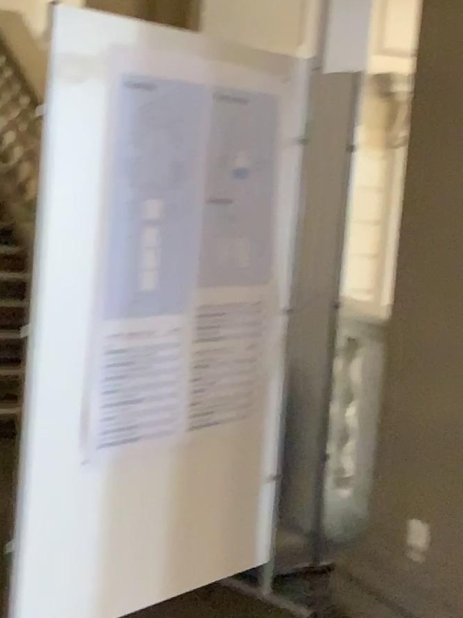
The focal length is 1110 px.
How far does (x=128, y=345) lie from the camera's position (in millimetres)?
3321

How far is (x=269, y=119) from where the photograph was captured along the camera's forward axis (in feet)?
12.3

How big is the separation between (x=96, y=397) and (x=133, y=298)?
32cm

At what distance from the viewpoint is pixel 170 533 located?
3658 millimetres

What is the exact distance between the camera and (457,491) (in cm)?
360

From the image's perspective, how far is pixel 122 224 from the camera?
324 centimetres

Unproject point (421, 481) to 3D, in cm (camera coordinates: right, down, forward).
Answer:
(61, 56, 373)

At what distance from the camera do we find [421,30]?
12.4ft

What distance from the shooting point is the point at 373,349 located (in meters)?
4.49

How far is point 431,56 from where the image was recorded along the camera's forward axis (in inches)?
147

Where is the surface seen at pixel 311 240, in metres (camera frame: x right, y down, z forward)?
(0.30, -0.26, 4.23)

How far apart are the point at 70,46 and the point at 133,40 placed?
261 millimetres

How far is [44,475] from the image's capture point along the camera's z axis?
314 cm

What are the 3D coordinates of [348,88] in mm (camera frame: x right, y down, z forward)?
(442, -839, 4247)

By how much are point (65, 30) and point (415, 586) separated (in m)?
2.09
